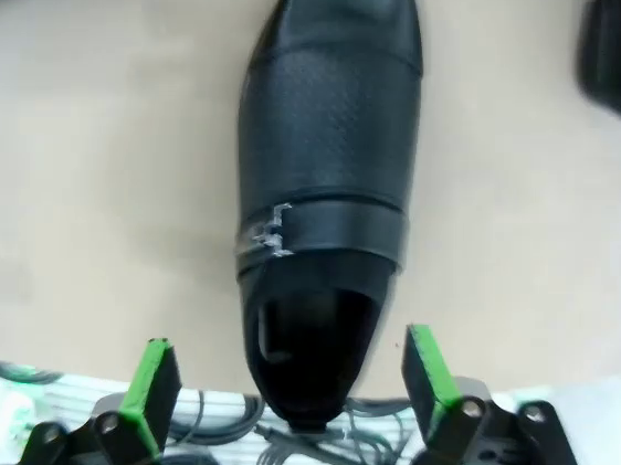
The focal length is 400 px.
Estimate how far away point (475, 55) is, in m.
0.208
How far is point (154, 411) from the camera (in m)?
0.104
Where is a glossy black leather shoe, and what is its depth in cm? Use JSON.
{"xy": [330, 99], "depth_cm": 17.5}
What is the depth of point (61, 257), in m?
0.260
